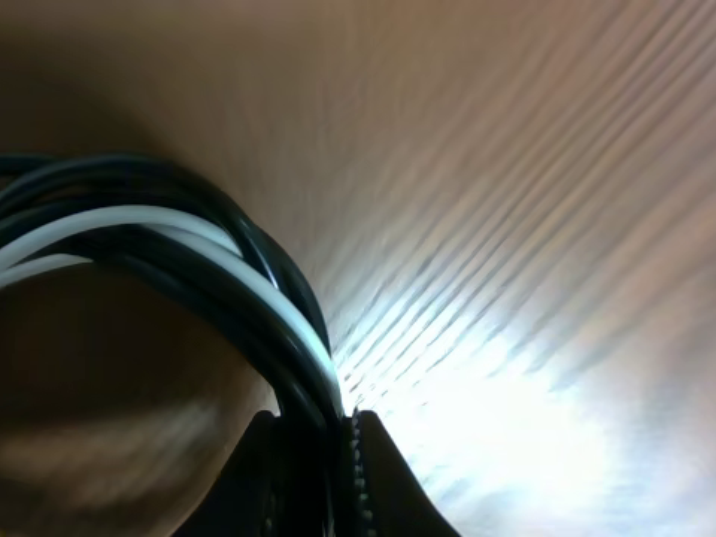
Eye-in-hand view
Relative to the camera, the point at (481, 428) sits at a depth of 12.6 cm.
The point at (515, 103) sits 10.9 cm from the camera.
Along the camera's viewing axis, the point at (424, 293) is 11.4 cm out.
The point at (379, 197) sits 10.6 cm from the camera.
The point at (531, 373) appears at a camera distance of 12.6 cm.
Measured from the camera, the point at (495, 348) is 12.2 cm away.
The z-distance from the camera to the point at (561, 258) is 12.0 cm.
The point at (561, 258) and the point at (424, 293) sit about 3.5 cm from each other.
